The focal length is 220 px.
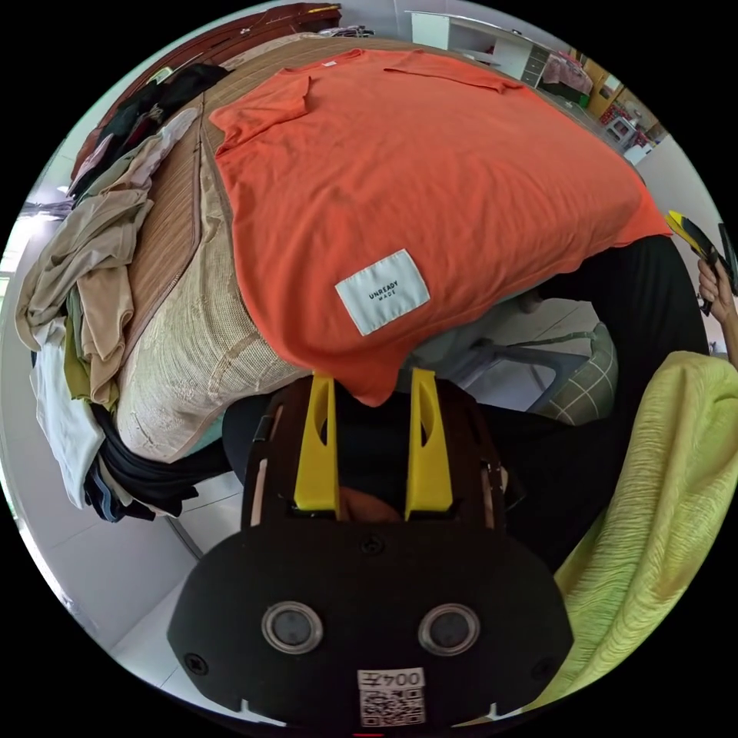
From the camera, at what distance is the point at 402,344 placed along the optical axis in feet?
0.70

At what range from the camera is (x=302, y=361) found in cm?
18.3
